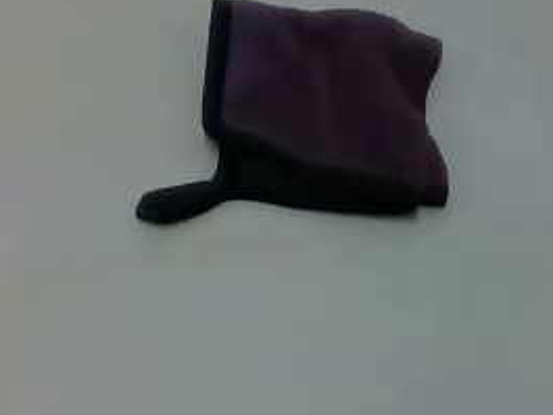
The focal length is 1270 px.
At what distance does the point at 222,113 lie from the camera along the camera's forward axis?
1.977ft

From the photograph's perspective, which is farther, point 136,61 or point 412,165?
point 136,61

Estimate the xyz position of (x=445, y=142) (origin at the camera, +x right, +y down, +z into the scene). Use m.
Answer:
(0.081, -0.031, 0.612)

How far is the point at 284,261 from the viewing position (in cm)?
57.2

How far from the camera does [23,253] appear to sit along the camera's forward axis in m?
0.577

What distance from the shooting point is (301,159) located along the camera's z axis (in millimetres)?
589

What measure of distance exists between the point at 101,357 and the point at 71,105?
143 millimetres

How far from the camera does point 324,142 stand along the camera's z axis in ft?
1.950

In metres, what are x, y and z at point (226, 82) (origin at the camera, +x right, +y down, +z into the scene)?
(-0.023, -0.059, 0.615)

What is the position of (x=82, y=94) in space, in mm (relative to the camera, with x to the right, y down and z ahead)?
(-93, -54, 633)

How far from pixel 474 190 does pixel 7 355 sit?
8.80 inches

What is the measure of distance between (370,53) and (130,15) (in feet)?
0.421

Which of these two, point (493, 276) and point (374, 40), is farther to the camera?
point (374, 40)

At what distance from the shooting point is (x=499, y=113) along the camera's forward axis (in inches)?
24.48

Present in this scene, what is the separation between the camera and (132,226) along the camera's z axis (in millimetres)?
586

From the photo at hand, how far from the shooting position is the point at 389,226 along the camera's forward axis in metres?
0.582

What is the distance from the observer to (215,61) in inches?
24.64

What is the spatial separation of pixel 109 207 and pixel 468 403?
18.9 centimetres

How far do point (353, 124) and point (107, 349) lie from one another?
0.516 feet

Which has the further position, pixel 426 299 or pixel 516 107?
pixel 516 107

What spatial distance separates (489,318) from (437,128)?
0.363ft
